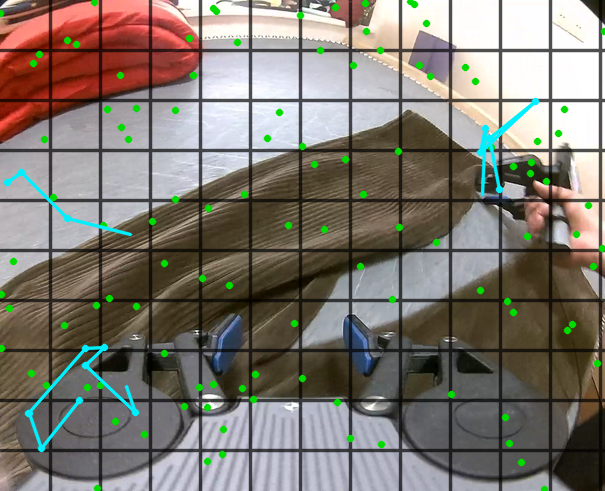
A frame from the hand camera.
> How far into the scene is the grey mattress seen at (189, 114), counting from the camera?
That's 44.4 cm.
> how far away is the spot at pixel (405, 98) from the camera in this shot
Roughly 71.2 cm.
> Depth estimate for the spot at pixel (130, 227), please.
Depth: 24.5 cm.
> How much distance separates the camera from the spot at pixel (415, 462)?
Roughly 3.9 cm from the viewpoint.
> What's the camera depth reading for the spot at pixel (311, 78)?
Maybe 66.7 cm.
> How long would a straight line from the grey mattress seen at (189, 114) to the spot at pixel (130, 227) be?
My estimate is 30.8 cm.
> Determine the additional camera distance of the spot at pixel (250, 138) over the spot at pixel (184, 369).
Estimated 33.6 cm.
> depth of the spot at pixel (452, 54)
I'd estimate 98.1 cm.
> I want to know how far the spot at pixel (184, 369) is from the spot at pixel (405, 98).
Around 89.8 cm, point to point.
